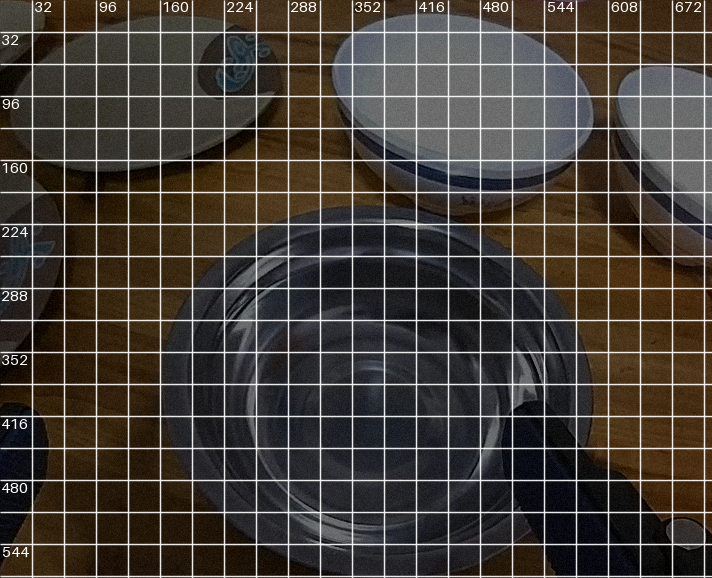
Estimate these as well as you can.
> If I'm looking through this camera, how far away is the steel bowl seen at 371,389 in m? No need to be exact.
0.21 metres
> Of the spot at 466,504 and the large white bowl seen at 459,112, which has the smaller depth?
the spot at 466,504
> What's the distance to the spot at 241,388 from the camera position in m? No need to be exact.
0.19 metres
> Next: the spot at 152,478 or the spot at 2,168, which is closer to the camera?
the spot at 152,478
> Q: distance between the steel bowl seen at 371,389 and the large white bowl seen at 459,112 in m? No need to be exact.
0.13 metres
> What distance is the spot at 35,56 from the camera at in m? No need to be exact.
0.34 metres
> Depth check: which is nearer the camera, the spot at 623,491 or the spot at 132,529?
the spot at 623,491
